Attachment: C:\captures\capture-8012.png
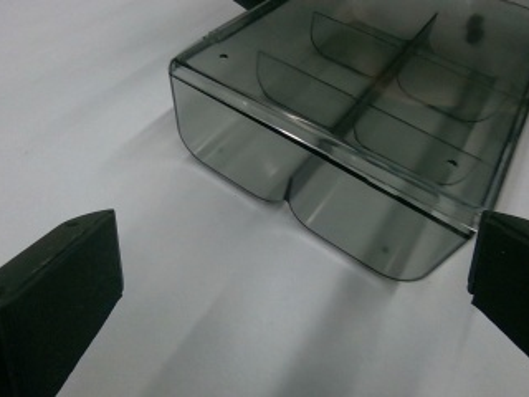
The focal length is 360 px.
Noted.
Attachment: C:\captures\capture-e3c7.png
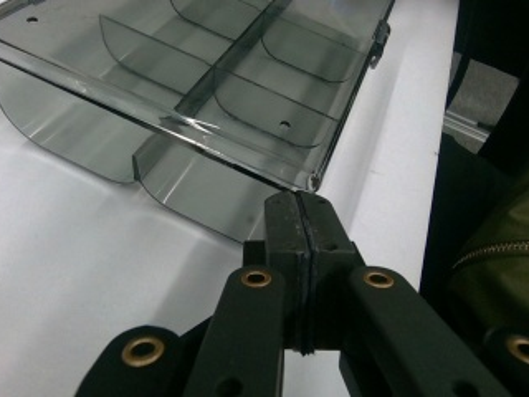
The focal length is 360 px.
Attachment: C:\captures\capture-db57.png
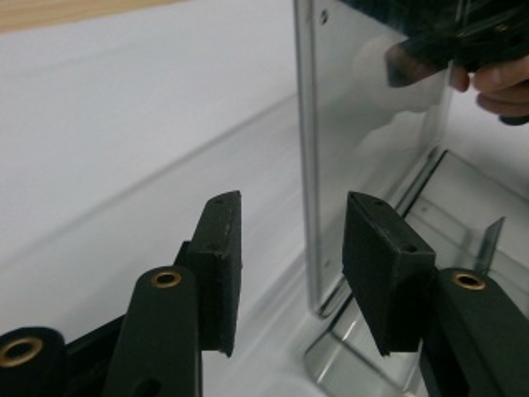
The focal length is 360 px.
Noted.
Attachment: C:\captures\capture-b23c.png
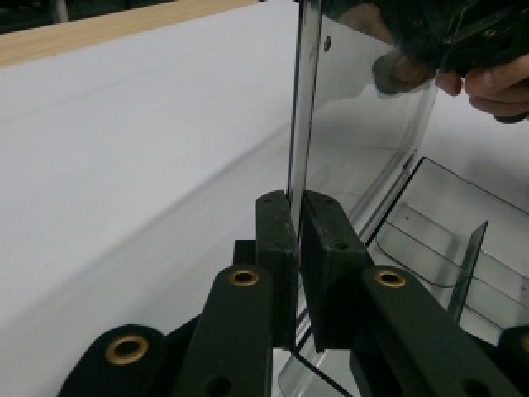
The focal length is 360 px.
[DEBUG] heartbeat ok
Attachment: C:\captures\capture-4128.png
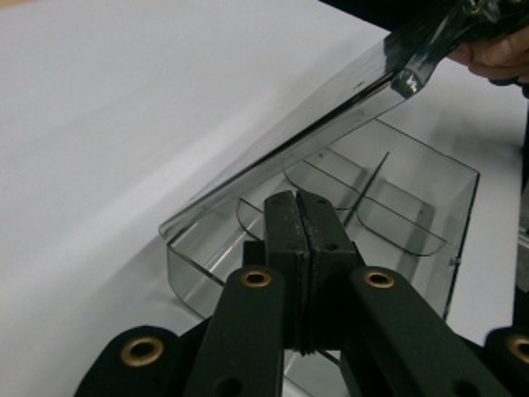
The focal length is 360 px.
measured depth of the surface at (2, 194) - 21.1 centimetres.
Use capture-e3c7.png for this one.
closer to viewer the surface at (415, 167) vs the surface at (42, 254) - The surface at (42, 254).
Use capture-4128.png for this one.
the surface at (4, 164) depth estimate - 22.6 centimetres.
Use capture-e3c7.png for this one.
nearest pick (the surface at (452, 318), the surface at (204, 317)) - The surface at (204, 317).
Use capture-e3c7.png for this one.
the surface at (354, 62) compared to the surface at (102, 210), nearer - The surface at (102, 210).
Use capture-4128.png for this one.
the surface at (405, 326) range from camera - 5.9 centimetres.
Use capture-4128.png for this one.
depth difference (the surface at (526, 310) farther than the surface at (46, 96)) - 8.4 centimetres.
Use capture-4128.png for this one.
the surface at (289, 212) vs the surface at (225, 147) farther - The surface at (225, 147).
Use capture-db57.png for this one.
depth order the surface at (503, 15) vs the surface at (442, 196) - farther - The surface at (442, 196).
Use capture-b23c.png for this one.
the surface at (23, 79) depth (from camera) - 29.8 centimetres.
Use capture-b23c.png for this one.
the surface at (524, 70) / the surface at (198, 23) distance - 35.1 centimetres.
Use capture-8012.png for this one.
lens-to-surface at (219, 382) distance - 12.0 centimetres.
